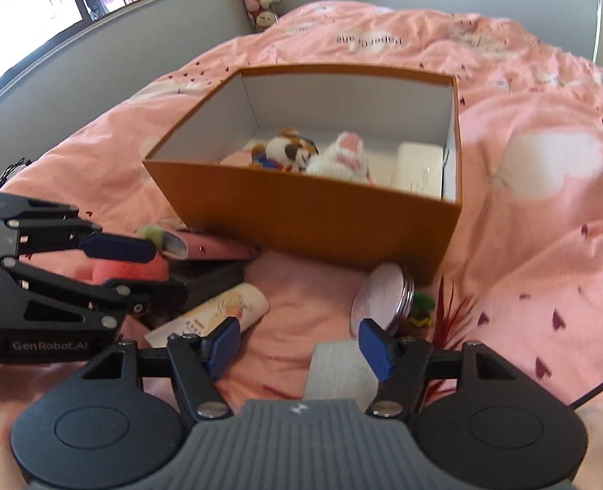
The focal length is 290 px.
- est. distance the orange box located at <305, 212> to the surface at <233, 235>: 11 centimeters
- camera-nearest of the surface at <163, 17> and the surface at <428, 215>: The surface at <428, 215>
- the surface at <374, 117> behind the surface at <365, 394> (depth): 20 centimeters
